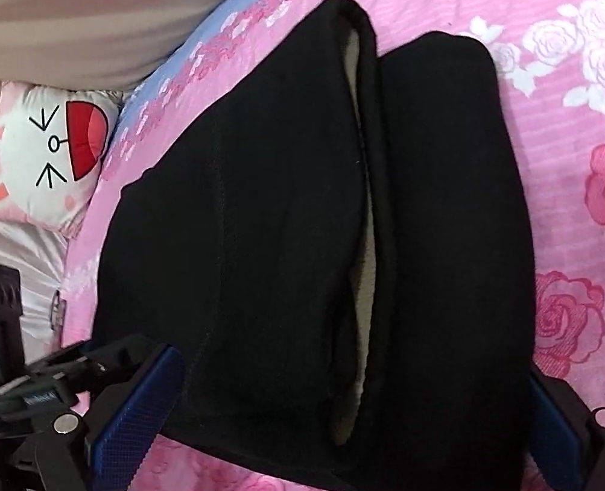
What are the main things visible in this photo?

Folded black fabric, bedding, a pillow, gripper jaws

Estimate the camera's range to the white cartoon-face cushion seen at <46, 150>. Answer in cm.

68.8

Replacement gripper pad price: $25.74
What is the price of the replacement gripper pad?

The replacement gripper pad costs $25.74.

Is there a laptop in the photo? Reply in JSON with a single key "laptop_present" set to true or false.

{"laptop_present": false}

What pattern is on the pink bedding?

The pink bedding has a floral pattern with roses.

